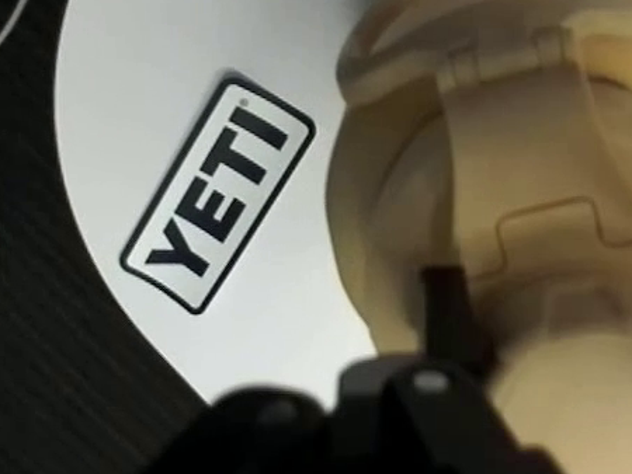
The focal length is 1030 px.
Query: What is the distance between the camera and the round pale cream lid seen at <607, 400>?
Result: 15.6 centimetres.
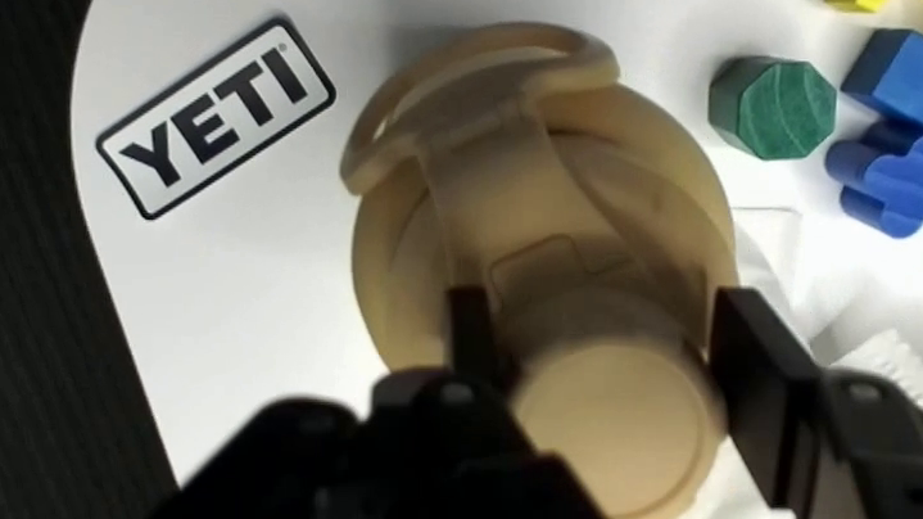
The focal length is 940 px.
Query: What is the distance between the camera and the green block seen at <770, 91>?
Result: 36.4 centimetres.
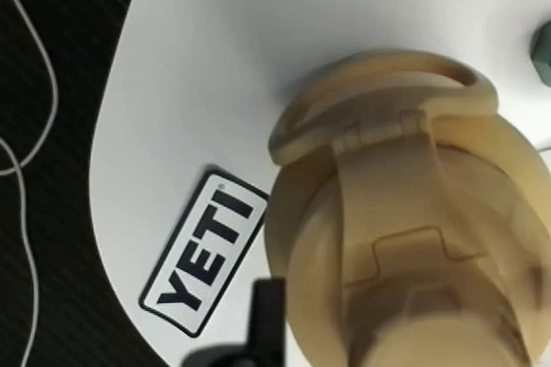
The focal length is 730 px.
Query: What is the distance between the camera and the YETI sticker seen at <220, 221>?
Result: 43.4 centimetres.
